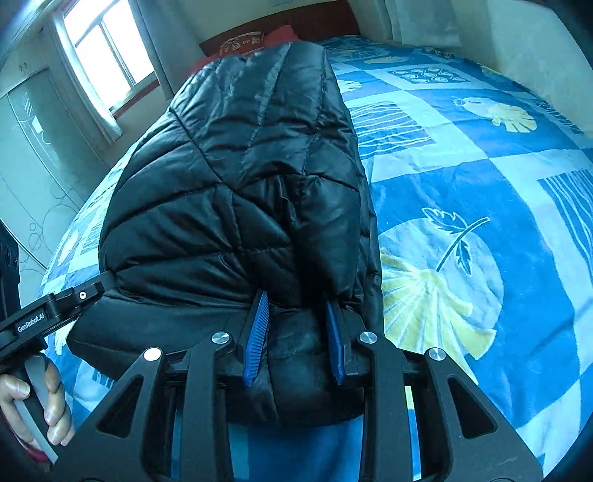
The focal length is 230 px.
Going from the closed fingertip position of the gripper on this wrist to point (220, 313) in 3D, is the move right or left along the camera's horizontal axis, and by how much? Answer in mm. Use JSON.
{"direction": "left", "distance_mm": 41}

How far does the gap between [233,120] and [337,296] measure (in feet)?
0.38

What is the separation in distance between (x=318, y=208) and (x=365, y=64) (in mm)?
603

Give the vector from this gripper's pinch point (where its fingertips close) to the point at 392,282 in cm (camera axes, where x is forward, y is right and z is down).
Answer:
(0.4, 5.9, -1.0)

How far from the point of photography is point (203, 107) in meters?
0.14

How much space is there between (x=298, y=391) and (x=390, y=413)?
0.05 meters

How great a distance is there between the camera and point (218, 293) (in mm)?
113

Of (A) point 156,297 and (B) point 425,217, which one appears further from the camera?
(B) point 425,217

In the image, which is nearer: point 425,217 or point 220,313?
point 220,313

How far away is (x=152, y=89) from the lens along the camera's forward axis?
1.34m

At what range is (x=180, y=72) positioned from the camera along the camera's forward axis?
1.21m

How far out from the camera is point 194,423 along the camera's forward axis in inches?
1.48

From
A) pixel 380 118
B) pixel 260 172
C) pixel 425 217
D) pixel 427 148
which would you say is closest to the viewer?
pixel 260 172

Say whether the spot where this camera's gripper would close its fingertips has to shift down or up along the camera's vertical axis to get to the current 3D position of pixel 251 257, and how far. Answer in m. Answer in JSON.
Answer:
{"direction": "up", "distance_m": 0.029}

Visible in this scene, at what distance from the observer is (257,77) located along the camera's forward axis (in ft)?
0.42

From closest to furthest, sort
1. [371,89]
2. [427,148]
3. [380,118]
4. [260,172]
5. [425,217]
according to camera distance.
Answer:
[260,172], [425,217], [427,148], [380,118], [371,89]

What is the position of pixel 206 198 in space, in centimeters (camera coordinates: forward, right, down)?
(11.3, -4.7, -2.2)

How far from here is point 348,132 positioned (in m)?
0.12

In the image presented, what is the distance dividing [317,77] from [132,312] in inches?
7.52

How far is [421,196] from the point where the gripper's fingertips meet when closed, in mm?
128

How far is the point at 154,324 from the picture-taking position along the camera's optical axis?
0.350ft

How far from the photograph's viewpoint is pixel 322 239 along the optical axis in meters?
0.10

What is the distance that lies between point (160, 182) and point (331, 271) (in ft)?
0.37

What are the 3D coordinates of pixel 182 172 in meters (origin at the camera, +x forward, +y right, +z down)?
(0.118, -0.067, -0.040)

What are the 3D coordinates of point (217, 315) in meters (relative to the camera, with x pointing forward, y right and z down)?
(0.110, -0.041, 0.039)

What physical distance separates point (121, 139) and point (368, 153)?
8.066 feet

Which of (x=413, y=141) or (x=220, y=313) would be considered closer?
(x=220, y=313)
